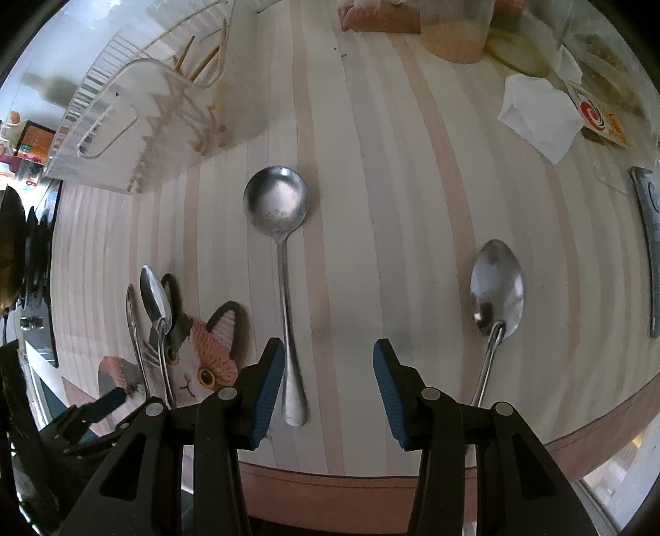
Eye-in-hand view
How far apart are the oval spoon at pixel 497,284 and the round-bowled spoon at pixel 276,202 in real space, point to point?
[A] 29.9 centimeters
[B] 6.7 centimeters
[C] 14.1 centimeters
C

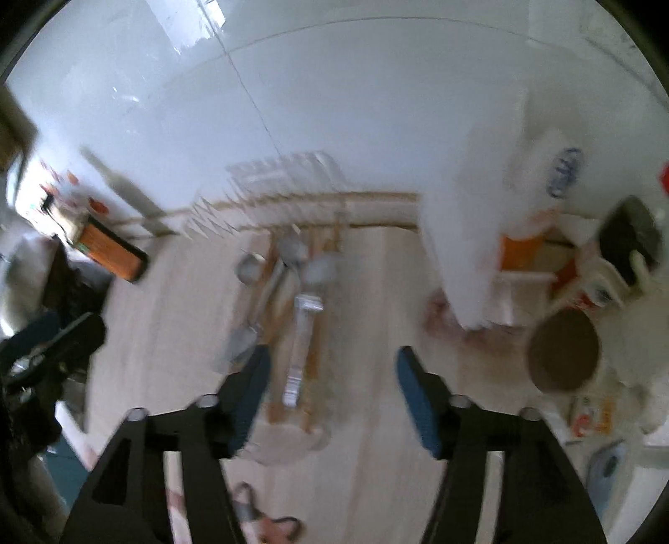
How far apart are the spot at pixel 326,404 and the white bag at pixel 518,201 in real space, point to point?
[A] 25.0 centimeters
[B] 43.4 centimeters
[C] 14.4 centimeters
A

